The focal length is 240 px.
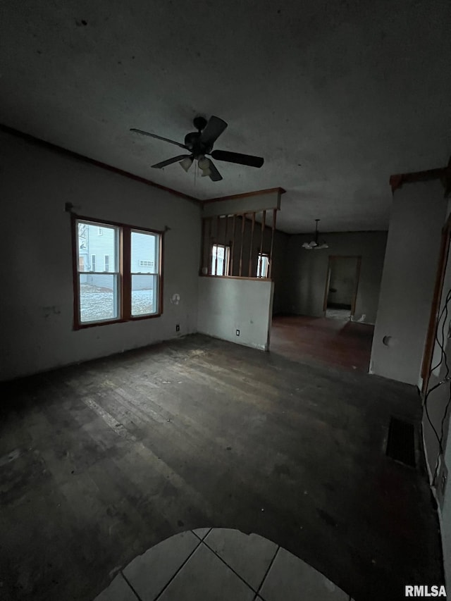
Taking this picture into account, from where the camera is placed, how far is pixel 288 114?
6.92 feet

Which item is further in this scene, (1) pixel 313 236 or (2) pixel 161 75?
(1) pixel 313 236

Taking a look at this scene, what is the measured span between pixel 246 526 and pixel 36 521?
118 cm

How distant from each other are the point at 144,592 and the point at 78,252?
346cm

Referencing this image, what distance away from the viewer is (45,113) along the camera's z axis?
229 centimetres

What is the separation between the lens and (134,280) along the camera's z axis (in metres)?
4.07

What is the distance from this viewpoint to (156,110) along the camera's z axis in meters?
2.16

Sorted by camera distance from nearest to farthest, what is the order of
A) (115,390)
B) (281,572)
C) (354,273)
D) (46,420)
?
(281,572)
(46,420)
(115,390)
(354,273)

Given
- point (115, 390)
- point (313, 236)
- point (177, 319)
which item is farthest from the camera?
point (313, 236)

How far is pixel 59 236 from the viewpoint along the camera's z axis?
3102 millimetres

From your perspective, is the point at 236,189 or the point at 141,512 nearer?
the point at 141,512

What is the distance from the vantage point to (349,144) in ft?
8.35

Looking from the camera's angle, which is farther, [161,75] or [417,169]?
[417,169]

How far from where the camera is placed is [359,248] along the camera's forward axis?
7.35m

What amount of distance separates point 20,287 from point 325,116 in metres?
3.74

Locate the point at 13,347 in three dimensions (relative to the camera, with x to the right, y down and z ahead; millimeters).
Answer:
(-2558, 560, 2857)

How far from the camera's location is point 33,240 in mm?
2896

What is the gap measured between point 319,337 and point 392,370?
7.11 ft

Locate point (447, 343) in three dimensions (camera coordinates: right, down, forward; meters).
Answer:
(1.72, 0.33, 1.84)

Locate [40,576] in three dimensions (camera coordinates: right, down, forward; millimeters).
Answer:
(-853, 1274, 1095)

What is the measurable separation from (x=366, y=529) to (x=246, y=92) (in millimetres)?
3080

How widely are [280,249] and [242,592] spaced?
8.01 metres

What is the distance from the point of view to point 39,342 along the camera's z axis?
10.0 feet
